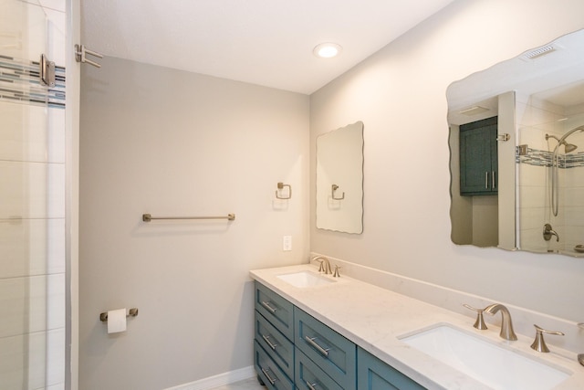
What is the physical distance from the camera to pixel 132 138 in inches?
77.0

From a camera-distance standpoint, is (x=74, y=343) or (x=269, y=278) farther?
(x=269, y=278)

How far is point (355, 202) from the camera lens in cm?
204

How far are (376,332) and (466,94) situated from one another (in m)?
1.16

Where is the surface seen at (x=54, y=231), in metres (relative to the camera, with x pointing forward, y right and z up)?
(1.04, -0.87, -0.13)

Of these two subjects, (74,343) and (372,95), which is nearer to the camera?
(74,343)

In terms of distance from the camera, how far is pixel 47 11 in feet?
3.39

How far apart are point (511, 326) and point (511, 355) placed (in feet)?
0.38

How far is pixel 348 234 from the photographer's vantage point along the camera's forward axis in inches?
82.6

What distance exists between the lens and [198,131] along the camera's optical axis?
7.09ft

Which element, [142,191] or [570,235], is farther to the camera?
[142,191]

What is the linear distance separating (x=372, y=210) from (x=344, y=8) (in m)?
1.17

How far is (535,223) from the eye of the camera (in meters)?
1.10

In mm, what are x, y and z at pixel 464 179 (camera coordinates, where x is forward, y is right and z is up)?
(1368, 827, 75)

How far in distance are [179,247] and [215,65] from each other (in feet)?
4.43

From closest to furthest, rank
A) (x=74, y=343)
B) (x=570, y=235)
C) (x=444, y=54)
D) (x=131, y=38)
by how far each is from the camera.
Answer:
(x=570, y=235)
(x=74, y=343)
(x=444, y=54)
(x=131, y=38)

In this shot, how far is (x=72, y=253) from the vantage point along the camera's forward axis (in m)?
1.13

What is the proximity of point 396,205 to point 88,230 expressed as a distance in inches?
76.4

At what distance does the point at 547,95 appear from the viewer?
108cm

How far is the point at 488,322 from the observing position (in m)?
1.25

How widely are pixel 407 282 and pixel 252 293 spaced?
4.06 ft

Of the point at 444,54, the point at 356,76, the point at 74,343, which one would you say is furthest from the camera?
the point at 356,76

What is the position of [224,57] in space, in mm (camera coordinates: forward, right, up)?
(1951, -460, 939)
